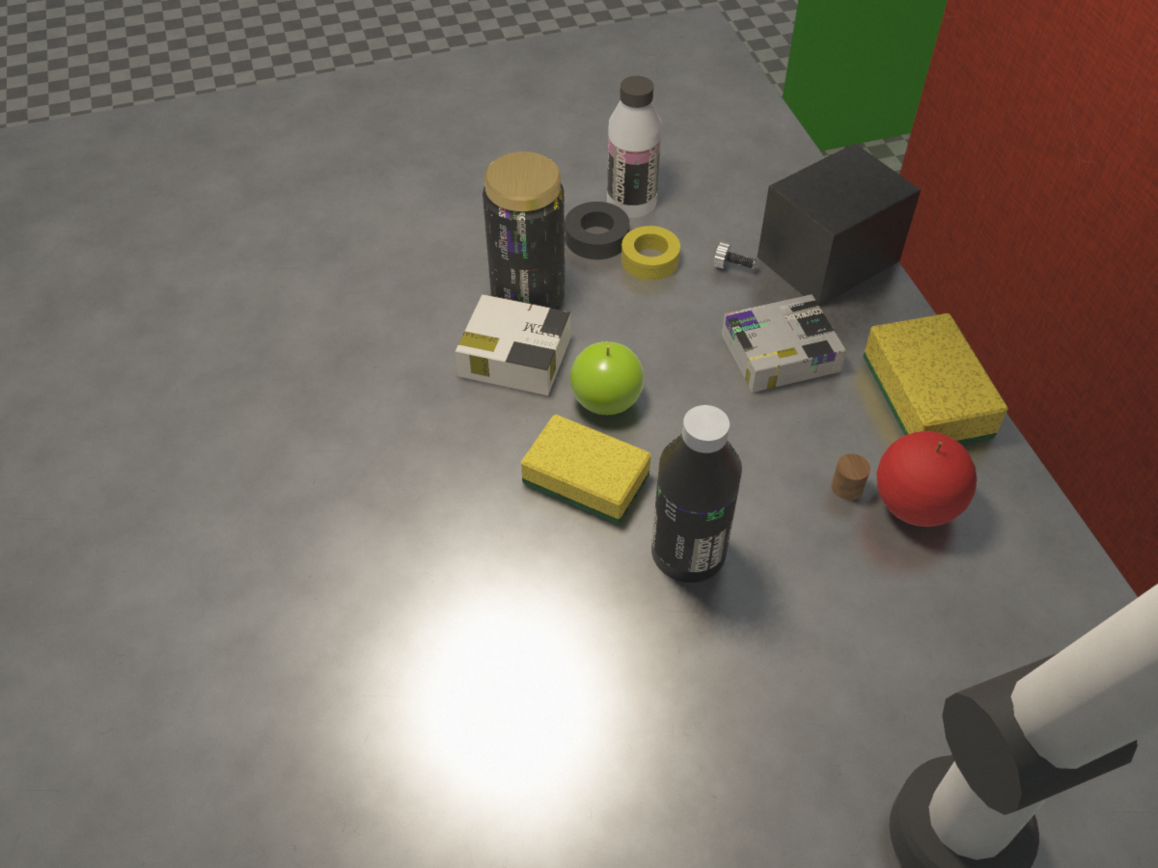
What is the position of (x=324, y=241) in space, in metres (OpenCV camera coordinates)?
(-0.243, -0.184, 1.079)

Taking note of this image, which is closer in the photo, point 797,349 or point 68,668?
point 68,668

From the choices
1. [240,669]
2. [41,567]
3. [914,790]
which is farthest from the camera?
[41,567]

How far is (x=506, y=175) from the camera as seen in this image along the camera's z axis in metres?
0.924

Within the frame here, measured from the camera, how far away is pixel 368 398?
37.61 inches

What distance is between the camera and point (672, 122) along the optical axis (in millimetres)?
1196

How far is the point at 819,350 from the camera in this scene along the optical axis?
95.2 centimetres

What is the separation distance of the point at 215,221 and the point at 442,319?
0.266 m

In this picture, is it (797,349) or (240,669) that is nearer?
(240,669)

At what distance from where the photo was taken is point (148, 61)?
2.915m

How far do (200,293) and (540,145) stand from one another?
1.238 feet

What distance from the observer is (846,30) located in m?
2.431

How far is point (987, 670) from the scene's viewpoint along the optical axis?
2.617ft

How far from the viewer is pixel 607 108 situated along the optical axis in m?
1.211

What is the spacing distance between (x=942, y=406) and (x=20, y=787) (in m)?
0.722

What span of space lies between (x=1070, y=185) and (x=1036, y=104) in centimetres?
10.8

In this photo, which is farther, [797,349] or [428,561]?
[797,349]

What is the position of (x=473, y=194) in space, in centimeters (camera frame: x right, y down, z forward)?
(-10.5, -23.8, 112.2)

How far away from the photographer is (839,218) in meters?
0.970

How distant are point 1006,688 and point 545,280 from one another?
0.537 metres

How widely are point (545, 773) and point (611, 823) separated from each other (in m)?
0.054

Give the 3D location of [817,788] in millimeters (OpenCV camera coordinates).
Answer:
(157, 233, 744)

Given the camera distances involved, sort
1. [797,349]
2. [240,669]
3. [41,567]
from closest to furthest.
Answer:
[240,669]
[41,567]
[797,349]
